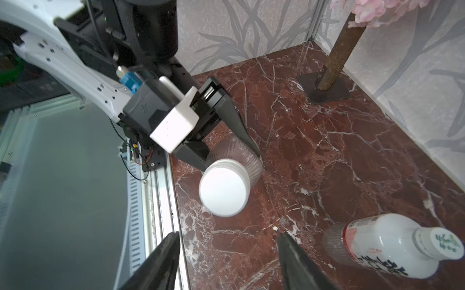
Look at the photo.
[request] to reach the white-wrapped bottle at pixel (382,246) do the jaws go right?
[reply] yes
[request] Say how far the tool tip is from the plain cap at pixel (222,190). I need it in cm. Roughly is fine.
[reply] About 4 cm.
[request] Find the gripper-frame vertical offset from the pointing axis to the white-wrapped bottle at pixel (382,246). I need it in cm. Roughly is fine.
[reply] In the gripper's frame, the vertical correction needed to align with the white-wrapped bottle at pixel (382,246) is 13 cm down.
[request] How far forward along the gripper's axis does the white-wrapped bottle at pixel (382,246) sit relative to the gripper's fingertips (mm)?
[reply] The white-wrapped bottle at pixel (382,246) is 81 mm ahead.
